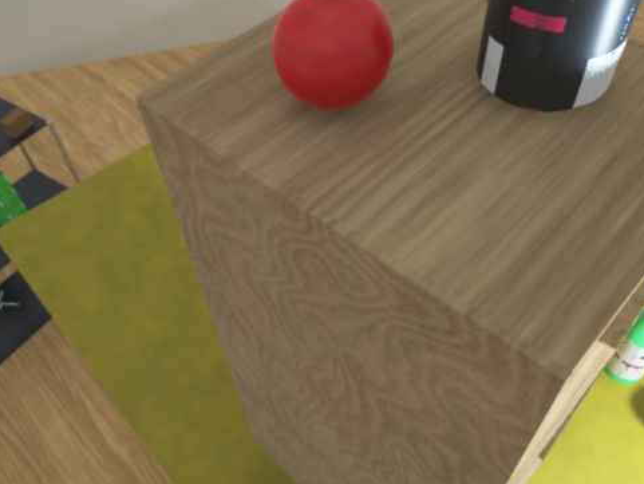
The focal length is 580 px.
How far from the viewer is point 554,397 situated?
0.258 m

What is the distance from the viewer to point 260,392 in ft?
2.097

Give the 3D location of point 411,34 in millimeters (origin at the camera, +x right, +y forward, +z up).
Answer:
(64, 426, 150)

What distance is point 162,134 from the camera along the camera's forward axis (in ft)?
1.300

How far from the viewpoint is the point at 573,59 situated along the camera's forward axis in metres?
0.327

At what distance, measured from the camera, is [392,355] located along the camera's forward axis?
1.139ft

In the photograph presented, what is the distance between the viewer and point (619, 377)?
0.875 m

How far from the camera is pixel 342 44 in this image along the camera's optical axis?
1.059 feet

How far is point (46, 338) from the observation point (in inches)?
72.35

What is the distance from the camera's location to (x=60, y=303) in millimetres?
1028

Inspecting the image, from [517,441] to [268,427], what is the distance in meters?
0.465

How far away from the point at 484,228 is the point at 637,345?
24.89 inches

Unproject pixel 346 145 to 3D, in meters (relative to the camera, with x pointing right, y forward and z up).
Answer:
(0.014, 0.351, 0.058)

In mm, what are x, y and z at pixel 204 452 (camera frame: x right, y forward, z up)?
(-172, 840, -307)
